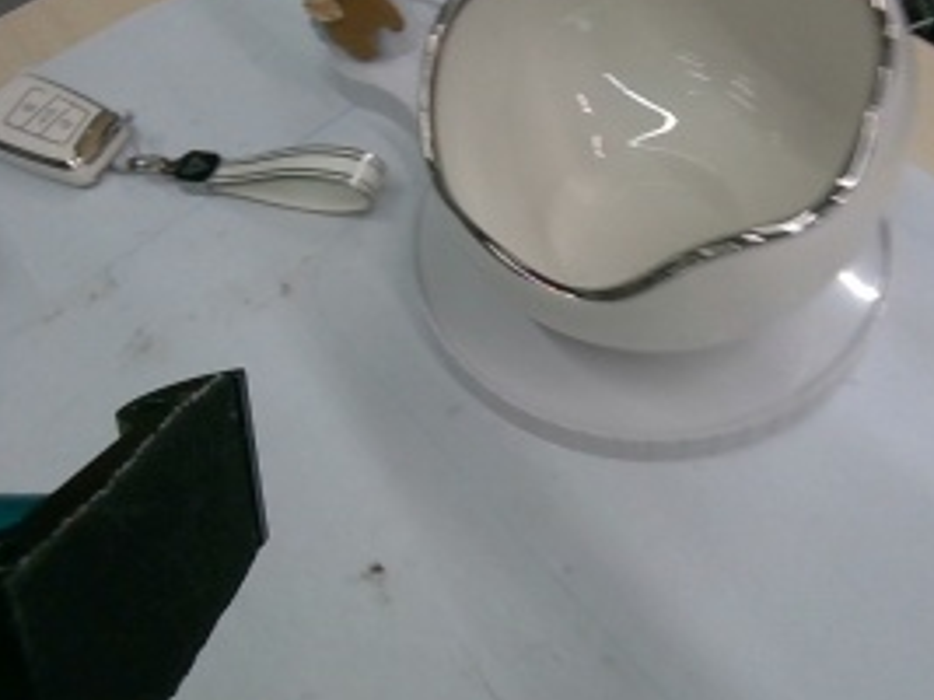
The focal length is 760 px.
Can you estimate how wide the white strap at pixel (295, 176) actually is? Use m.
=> 0.023 m
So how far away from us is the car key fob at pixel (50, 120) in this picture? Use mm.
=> 314 mm
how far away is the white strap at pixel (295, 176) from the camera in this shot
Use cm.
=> 28.4 cm
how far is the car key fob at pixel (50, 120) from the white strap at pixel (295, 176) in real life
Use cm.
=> 12.0 cm
